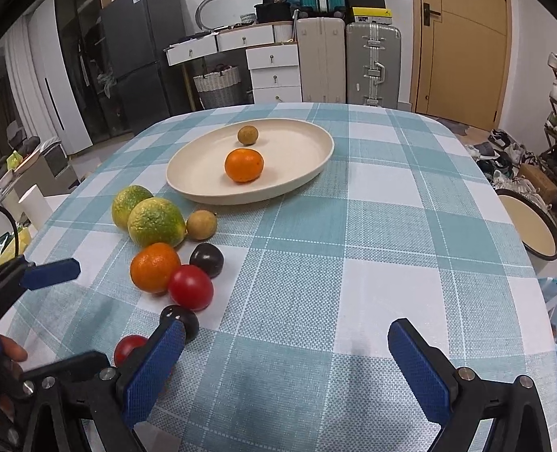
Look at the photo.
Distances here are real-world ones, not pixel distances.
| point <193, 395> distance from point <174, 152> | 38 cm. |
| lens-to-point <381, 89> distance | 141 cm. |
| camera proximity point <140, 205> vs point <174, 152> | Point <140, 205>. |
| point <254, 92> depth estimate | 167 cm. |
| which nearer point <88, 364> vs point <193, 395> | Point <88, 364>. |
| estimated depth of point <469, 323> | 13 cm. |
